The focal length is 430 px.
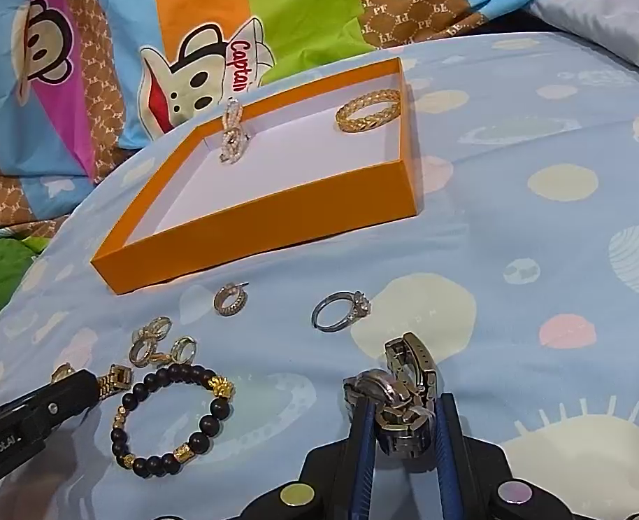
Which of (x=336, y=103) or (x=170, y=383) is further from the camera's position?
(x=336, y=103)

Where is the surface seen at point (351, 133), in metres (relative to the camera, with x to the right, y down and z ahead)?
(0.021, -0.095, 0.315)

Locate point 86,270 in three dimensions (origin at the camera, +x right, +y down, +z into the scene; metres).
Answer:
(-0.206, 0.004, 0.341)

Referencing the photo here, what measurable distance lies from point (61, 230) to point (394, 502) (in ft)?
1.715

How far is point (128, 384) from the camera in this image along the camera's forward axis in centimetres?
20.0

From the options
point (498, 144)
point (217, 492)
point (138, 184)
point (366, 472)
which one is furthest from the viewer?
point (138, 184)

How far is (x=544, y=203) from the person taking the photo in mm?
176

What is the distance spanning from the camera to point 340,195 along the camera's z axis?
20.1cm

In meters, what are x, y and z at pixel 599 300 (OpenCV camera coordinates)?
(0.096, 0.013, 0.127)

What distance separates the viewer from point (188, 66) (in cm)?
55.1

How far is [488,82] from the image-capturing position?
0.311m

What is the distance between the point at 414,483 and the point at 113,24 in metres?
0.728

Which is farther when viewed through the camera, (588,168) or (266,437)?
(588,168)

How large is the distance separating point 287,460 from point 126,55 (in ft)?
2.153

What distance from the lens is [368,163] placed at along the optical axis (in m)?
0.267

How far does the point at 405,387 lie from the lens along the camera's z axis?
124mm

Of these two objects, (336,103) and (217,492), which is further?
(336,103)

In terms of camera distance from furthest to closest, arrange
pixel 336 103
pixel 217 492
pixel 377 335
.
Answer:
pixel 336 103
pixel 377 335
pixel 217 492

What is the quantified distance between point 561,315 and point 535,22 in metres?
0.472

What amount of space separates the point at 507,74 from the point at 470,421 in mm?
303

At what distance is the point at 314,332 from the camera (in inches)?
6.81

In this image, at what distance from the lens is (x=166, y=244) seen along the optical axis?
0.234 meters

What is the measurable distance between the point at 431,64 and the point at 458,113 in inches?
5.68
